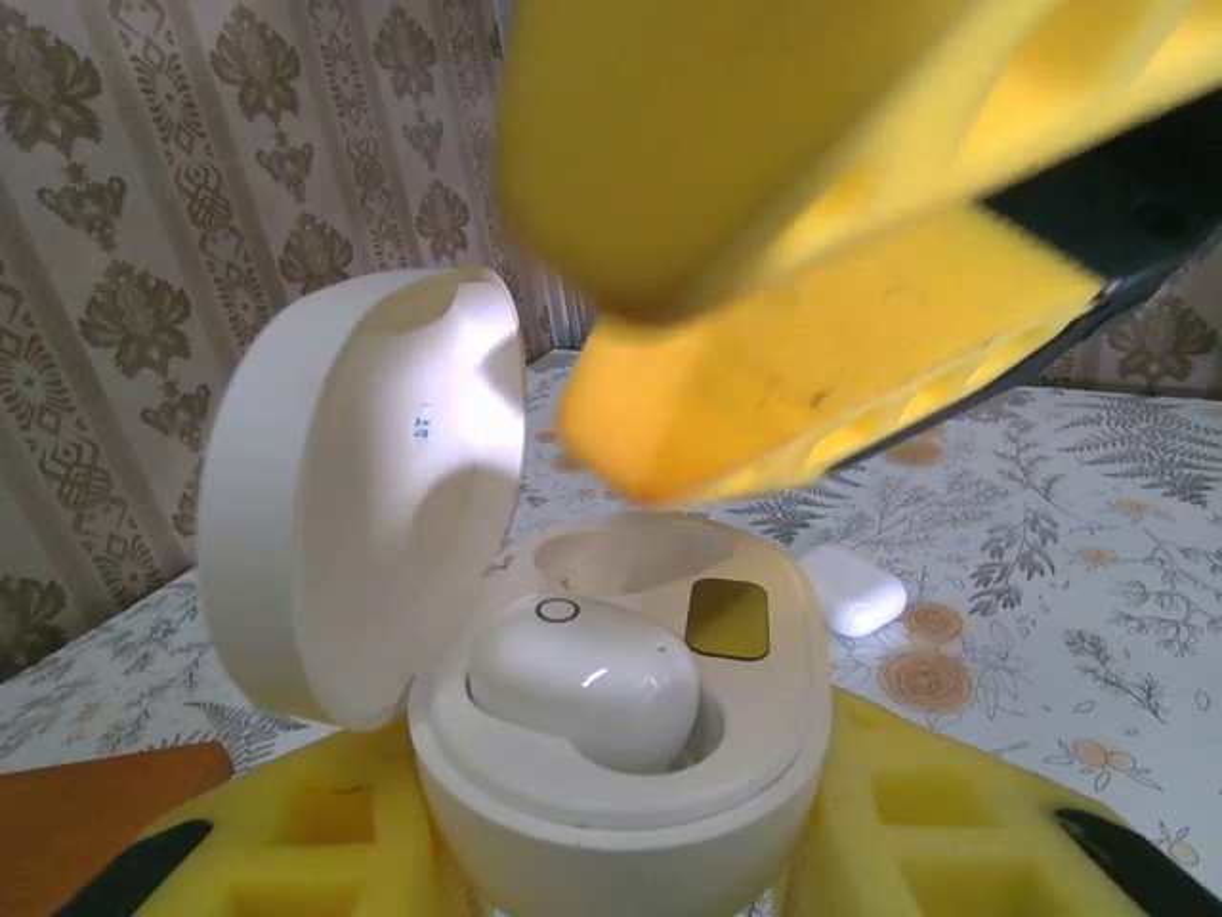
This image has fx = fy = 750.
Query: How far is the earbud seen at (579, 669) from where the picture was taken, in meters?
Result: 0.062 meters
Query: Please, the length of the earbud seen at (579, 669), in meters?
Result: 0.020 meters
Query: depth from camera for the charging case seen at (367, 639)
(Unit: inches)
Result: 2.6 inches
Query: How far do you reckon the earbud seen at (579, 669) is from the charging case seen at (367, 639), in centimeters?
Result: 1.9 centimeters
